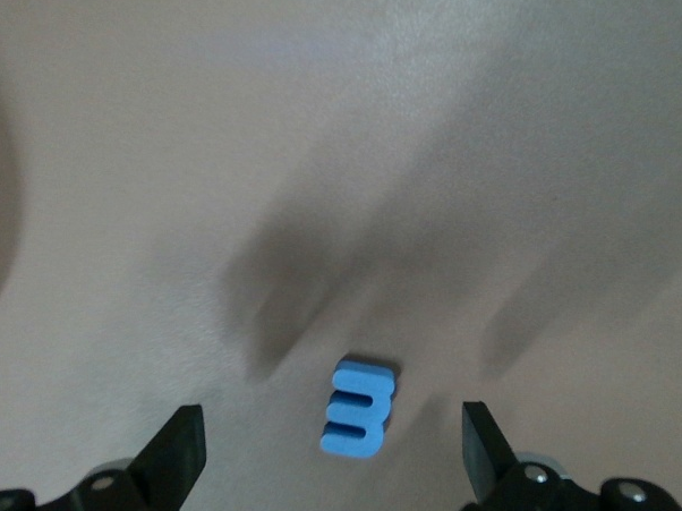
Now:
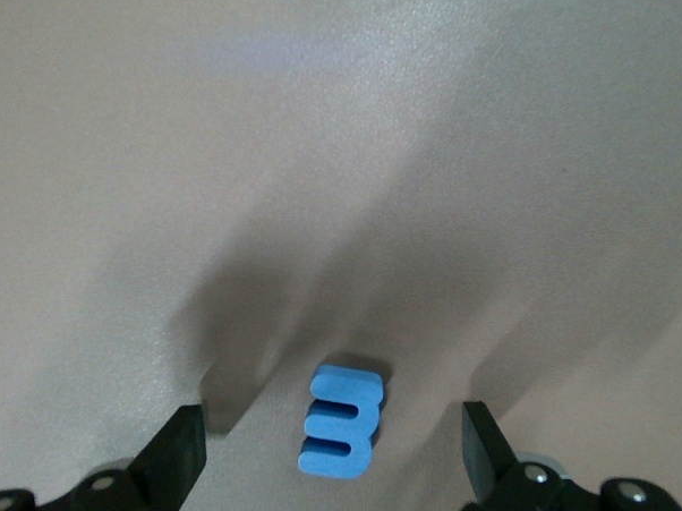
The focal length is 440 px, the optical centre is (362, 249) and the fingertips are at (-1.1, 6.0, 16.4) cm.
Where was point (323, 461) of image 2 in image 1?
[341, 443]
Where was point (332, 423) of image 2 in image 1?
[350, 410]
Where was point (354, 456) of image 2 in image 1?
[368, 439]
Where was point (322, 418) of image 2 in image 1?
[341, 406]
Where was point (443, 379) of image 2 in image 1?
[447, 374]
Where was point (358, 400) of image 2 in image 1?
[373, 391]
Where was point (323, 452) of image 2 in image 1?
[342, 435]
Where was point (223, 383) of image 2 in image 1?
[255, 369]
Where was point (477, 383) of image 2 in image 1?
[478, 378]
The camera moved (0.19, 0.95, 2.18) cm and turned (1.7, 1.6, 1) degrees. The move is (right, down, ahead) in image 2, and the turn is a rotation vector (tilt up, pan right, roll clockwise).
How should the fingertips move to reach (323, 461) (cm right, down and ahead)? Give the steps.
Same point in image 1: (341, 443)
Lens distortion: small
Without the rotation = (341, 443) rotated by (-1.7, -1.6, -1) degrees = (332, 460)
Disparity in x = 332 - 323 = 9 px, too small to triangulate
Depth by eye ≈ 14.8 cm
Right of the camera = (x - centre x) × depth / focal length = (323 - 362) × 14.8 / 440 = -1.3 cm
Down from the camera = (y - centre y) × depth / focal length = (461 - 249) × 14.8 / 440 = 7.1 cm
From the fingertips = (right, down, depth) - fingertips = (-1.3, 7.1, 14.8) - (-1.1, 6.0, 16.4) = (-0.2, 1.1, -1.6) cm
Would the fingertips close on that exact spot? maybe
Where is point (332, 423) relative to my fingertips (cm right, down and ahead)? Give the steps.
Same point in image 1: (350, 410)
Lens distortion: small
Without the rotation = (350, 410) rotated by (-1.7, -1.6, -1) degrees = (340, 425)
Disparity in x = 340 - 332 = 8 px, too small to triangulate
Depth by eye ≈ 14.6 cm
Right of the camera = (x - centre x) × depth / focal length = (332 - 362) × 14.6 / 440 = -1.0 cm
Down from the camera = (y - centre y) × depth / focal length = (423 - 249) × 14.6 / 440 = 5.8 cm
From the fingertips = (right, down, depth) - fingertips = (-1.0, 5.8, 14.6) - (-1.1, 6.0, 16.4) = (0.1, -0.2, -1.8) cm
Would the fingertips close on that exact spot? yes
